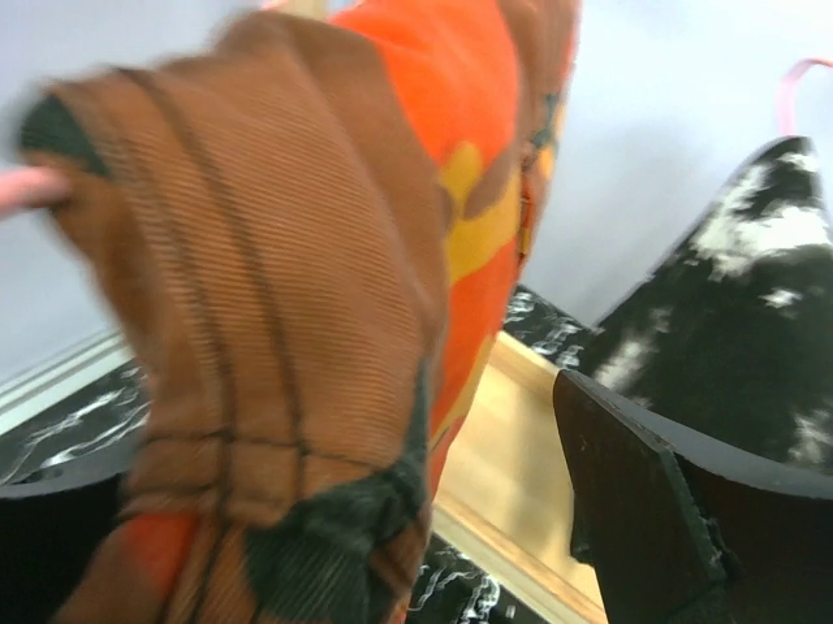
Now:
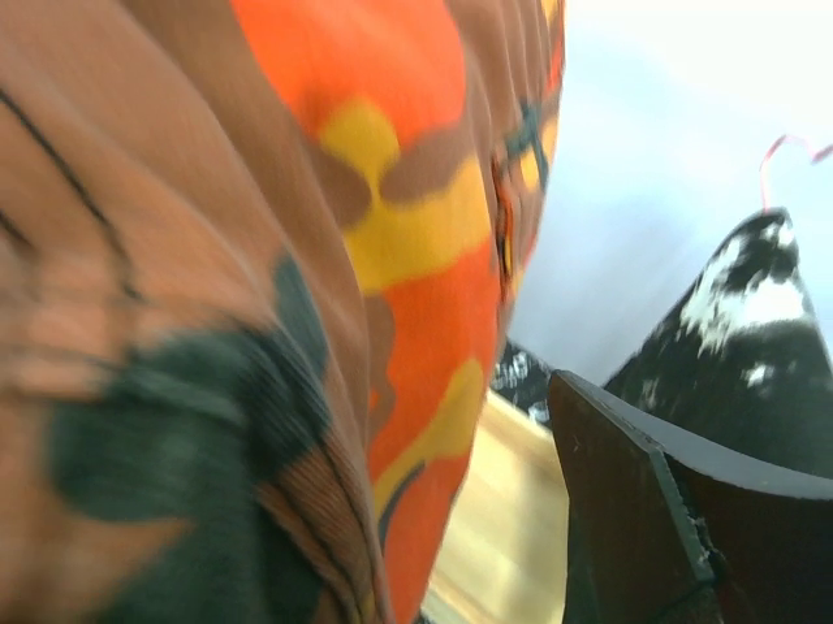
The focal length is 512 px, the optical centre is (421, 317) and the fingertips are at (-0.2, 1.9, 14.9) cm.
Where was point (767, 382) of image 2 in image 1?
[794, 306]
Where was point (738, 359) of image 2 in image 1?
[762, 284]
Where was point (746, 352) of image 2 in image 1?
[771, 277]
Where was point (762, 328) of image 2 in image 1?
[788, 253]
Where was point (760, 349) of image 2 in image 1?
[786, 273]
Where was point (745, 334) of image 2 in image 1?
[769, 259]
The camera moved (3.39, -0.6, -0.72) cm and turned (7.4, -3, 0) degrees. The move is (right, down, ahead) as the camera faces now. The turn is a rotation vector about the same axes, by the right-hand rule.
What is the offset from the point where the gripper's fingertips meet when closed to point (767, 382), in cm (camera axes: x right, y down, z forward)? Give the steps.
In image 1: (794, 306)
Lens distortion: small
Corrected for the turn = (794, 306) rotated by (-7.4, 3, 0) degrees = (839, 373)
Shift in x = 839 - 767 = 72 px
Pixels from centre = 839 - 421 = 418 px
Depth = (focal length * move right - pixels from centre * move ahead) / shift = (512 * 3.39 - 418 * (-0.72)) / 72 = (1735.68 - (-300.96)) / 72 = 2036.64 / 72 = 28.3 cm
Right of the camera ~ 19.4 cm
Down from the camera ~ 3.7 cm
From the fingertips = (right, down, depth) - fingertips = (19.4, 3.7, 28.3) - (-0.2, 1.9, 14.9) = (19.6, 1.8, 13.4) cm
If I closed now, would that point be between the fingertips? no
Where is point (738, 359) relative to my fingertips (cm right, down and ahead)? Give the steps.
In image 1: (762, 284)
Lens distortion: small
Corrected for the turn = (762, 284) rotated by (-7.4, 3, 0) degrees = (802, 350)
Shift in x = 802 - 738 = 64 px
Pixels from centre = 802 - 421 = 381 px
Depth = (focal length * move right - pixels from centre * move ahead) / shift = (512 * 3.39 - 381 * (-0.72)) / 64 = (1735.68 - (-274.32)) / 64 = 2010 / 64 = 31.4 cm
Right of the camera ~ 19.7 cm
Down from the camera ~ 2.6 cm
From the fingertips = (right, down, depth) - fingertips = (19.7, 2.6, 31.4) - (-0.2, 1.9, 14.9) = (19.9, 0.7, 16.5) cm
If I closed now, would that point be between the fingertips? no
